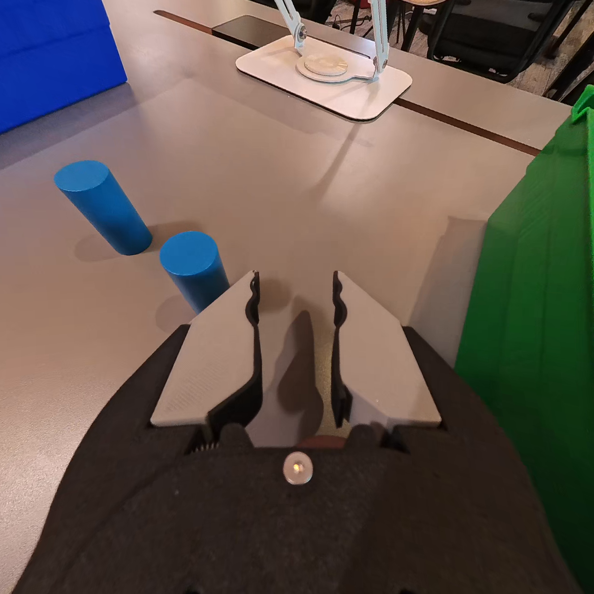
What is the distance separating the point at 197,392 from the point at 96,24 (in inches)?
16.36

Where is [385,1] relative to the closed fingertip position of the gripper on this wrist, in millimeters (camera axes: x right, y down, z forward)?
(92, -294, 108)

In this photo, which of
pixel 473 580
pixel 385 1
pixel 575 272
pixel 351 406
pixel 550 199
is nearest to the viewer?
pixel 473 580

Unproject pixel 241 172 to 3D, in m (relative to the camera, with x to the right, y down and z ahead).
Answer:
(-0.057, -0.127, 0.254)

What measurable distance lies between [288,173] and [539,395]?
253 millimetres

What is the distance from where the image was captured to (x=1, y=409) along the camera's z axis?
143 millimetres

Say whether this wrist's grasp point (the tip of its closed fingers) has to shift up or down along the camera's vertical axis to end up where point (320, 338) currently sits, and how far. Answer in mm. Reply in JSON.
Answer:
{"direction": "down", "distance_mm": 44}

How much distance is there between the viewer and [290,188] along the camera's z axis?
248 millimetres

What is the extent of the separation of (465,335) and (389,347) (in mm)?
129

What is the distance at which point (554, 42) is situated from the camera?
2599mm

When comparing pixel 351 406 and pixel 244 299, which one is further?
pixel 244 299

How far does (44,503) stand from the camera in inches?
4.94

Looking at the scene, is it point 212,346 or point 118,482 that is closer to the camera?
point 118,482

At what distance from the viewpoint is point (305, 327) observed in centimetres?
18.0

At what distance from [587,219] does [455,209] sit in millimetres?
159

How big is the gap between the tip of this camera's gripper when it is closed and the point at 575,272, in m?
0.123

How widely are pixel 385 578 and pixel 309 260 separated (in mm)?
186

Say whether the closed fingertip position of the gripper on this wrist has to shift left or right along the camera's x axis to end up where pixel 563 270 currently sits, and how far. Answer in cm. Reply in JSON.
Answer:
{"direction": "right", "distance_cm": 11.3}

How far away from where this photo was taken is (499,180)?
10.82 inches

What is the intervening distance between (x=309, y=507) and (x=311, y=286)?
15.9 centimetres

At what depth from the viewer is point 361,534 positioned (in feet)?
0.136

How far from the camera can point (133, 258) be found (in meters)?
0.197

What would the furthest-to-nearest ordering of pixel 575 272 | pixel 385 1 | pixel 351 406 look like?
1. pixel 385 1
2. pixel 575 272
3. pixel 351 406

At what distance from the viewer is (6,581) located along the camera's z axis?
11.2 cm

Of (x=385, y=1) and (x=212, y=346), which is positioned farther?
(x=385, y=1)

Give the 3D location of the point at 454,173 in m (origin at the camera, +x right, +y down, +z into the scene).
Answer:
(0.175, -0.137, 0.276)

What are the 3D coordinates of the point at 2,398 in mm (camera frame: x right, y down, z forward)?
(-173, 60, 146)
